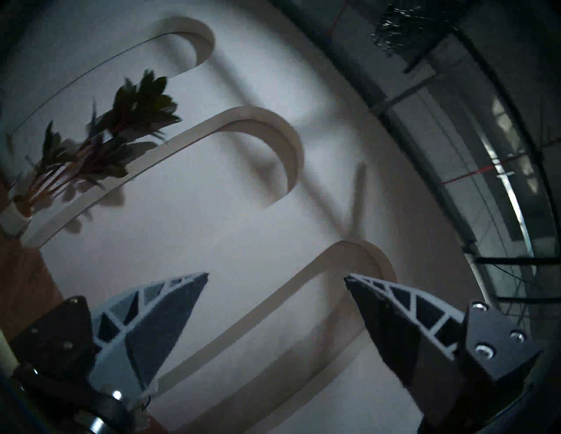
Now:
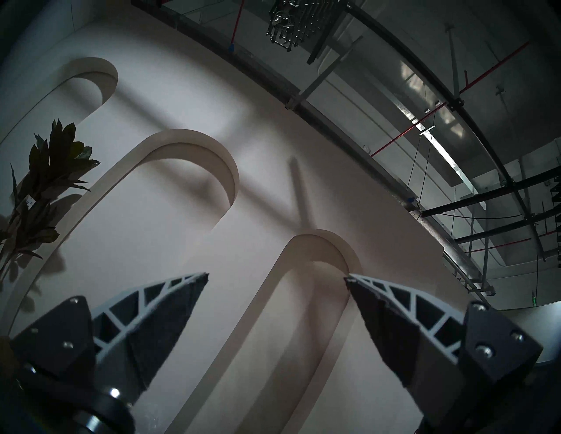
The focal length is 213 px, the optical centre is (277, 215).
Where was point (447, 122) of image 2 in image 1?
[525, 172]
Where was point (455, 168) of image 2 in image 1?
[521, 223]
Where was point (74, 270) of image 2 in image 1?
[131, 209]
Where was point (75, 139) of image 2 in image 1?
[164, 93]
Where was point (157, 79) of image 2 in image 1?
[251, 55]
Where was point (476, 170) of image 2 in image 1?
[538, 231]
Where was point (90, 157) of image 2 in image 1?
[174, 113]
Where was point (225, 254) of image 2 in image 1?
[269, 236]
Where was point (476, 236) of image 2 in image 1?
[517, 301]
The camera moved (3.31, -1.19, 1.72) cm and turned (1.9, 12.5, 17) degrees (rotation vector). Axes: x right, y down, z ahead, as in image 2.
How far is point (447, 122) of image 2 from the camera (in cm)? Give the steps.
In image 1: (525, 172)
Lens distortion: too large to triangulate
Depth ~ 296.0 cm
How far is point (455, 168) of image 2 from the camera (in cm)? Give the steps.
In image 1: (521, 223)
Lens distortion: too large to triangulate
Depth ~ 353.9 cm
